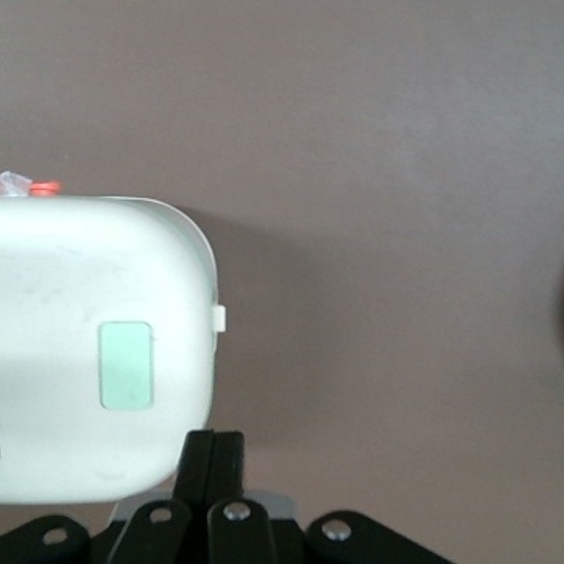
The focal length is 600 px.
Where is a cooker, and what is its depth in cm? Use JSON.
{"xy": [33, 352], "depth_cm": 29.5}
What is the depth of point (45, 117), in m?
0.469
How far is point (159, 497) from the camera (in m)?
0.115
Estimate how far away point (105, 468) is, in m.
0.304
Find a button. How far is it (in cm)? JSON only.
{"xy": [126, 366], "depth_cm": 29.7}
